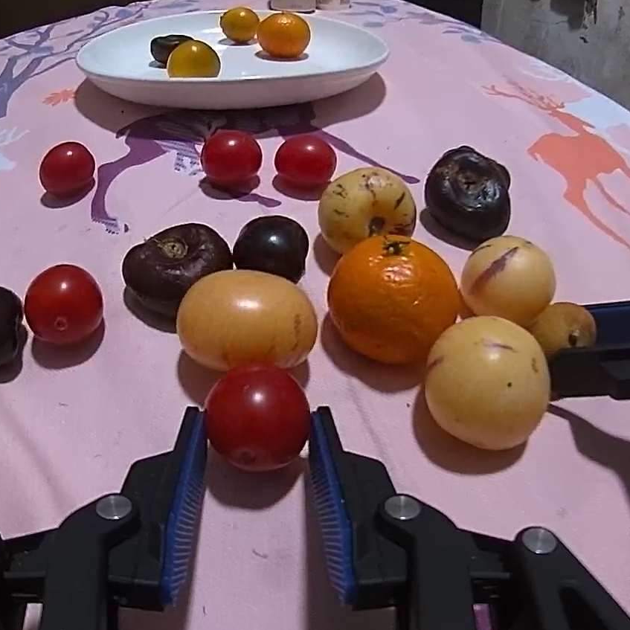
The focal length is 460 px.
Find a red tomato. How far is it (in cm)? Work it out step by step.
Pixel: (256, 411)
Endpoints: (257, 365), (257, 471)
Size in the image = 471 − 365 = 106 px
Real size ≈ 2.8 cm
Distance = focal length × real size / size in the image = 460 × 2.8 / 106 = 12.2 cm
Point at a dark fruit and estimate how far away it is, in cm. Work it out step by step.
Pixel: (272, 244)
Endpoints: (238, 236), (307, 253)
Size in the image = √((307 − 238)² + (253 − 236)²) = 71 px
Real size ≈ 2.7 cm
Distance = focal length × real size / size in the image = 460 × 2.7 / 71 = 17.5 cm
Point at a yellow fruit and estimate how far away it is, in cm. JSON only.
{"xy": [487, 384], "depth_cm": 11.4}
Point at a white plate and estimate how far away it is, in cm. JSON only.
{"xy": [128, 59], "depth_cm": 35.8}
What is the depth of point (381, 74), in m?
0.361
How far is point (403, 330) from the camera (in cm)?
13.8
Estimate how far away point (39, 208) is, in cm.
22.6
